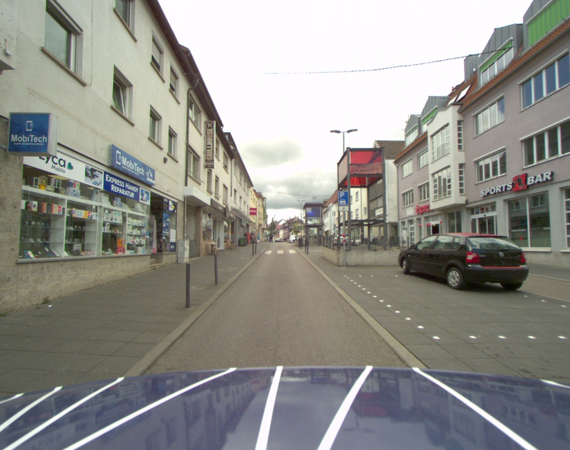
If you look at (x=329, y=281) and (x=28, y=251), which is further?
(x=329, y=281)

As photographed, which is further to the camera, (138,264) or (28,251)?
(138,264)

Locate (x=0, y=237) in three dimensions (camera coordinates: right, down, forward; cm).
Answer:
(-476, 21, 432)

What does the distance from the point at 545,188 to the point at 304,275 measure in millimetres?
12372

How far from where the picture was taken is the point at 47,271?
5204 mm

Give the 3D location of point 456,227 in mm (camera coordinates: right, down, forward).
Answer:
(12431, 178, 19513)

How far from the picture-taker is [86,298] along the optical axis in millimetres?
6011

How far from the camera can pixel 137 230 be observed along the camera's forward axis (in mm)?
8709

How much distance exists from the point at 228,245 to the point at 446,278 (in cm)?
1950

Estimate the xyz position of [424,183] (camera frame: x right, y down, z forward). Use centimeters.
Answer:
(1207, -355, 2341)

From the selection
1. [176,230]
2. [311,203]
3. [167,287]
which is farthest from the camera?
[311,203]

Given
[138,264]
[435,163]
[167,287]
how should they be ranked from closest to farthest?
[167,287], [138,264], [435,163]

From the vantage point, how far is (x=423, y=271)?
8.23 m

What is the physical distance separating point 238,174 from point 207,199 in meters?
15.1

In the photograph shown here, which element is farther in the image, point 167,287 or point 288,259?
point 288,259

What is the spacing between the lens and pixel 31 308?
15.9 feet

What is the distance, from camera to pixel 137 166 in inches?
335

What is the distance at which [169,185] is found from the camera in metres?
11.1

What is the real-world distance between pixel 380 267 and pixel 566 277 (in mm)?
6466

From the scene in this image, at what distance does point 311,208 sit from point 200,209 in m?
17.4

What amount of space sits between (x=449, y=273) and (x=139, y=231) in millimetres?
9651

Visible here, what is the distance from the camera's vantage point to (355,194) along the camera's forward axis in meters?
45.6

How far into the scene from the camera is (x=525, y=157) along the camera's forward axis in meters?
13.9
